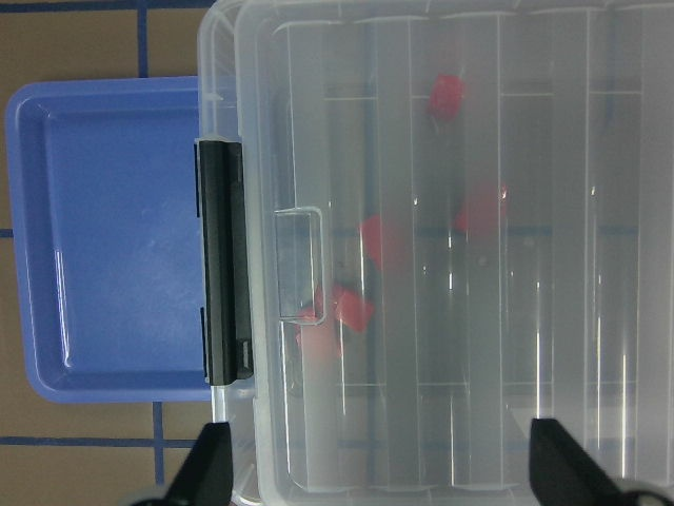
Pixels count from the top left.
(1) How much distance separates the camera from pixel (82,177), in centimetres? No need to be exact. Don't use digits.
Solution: Fifty-two centimetres
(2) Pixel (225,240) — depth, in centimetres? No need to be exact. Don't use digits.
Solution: Thirty-five centimetres
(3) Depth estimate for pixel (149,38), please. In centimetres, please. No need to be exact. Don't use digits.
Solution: Fifty-one centimetres
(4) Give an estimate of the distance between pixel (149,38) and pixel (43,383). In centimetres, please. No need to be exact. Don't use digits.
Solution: Thirty-eight centimetres
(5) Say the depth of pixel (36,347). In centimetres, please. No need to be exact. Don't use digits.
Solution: Fifty-two centimetres
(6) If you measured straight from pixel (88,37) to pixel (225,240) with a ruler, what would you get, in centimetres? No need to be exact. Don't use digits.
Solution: Thirty-three centimetres
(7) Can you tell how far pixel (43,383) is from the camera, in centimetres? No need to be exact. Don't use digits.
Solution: Fifty-two centimetres
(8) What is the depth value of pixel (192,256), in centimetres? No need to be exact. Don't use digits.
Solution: Fifty-three centimetres
